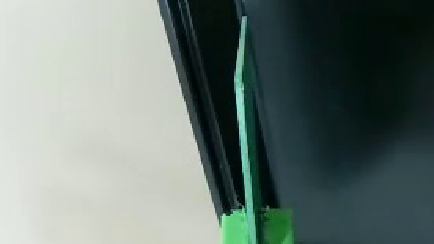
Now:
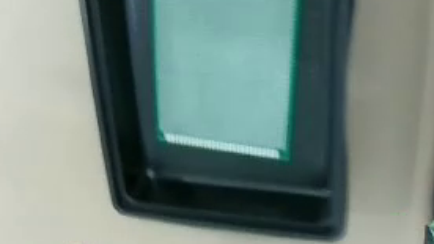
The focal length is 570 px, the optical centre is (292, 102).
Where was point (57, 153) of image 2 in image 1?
[178, 243]
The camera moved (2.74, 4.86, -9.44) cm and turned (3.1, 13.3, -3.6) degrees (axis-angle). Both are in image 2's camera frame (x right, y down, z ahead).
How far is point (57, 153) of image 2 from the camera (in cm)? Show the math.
Match in image 1: (178, 243)
Lens distortion: too large to triangulate
Estimated depth: about 35.6 cm
